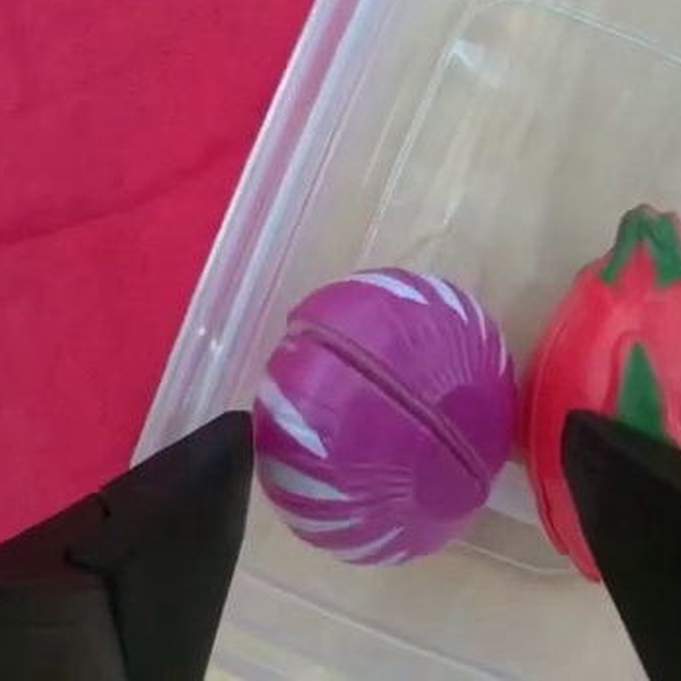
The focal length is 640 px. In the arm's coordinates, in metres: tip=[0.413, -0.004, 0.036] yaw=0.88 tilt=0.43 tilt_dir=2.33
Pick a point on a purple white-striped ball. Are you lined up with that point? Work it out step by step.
Purple white-striped ball: at (387, 417)
Where the gripper would land: (413, 444)
Offset right in the picture: about -0.005 m
Offset up in the picture: about 0.005 m
Picture right, in the arm's axes = (cos(yaw), sin(yaw)) = (cos(0.88), sin(0.88)) = (0.637, 0.771)
Picture up, in the arm's axes = (-sin(yaw), cos(yaw)) = (-0.771, 0.637)
Move = offset right * picture right + offset up * picture up = -0.005 * (0.637, 0.771) + 0.005 * (-0.771, 0.637) = (-0.007, -0.001) m
Goal = tip + move = (0.413, -0.004) + (-0.007, -0.001) = (0.406, -0.005) m
Length of the move = sqrt((-0.007)^2 + (-0.001)^2) = 0.007 m
Lined up (within 0.02 m)? 0.007 < 0.02, so yes
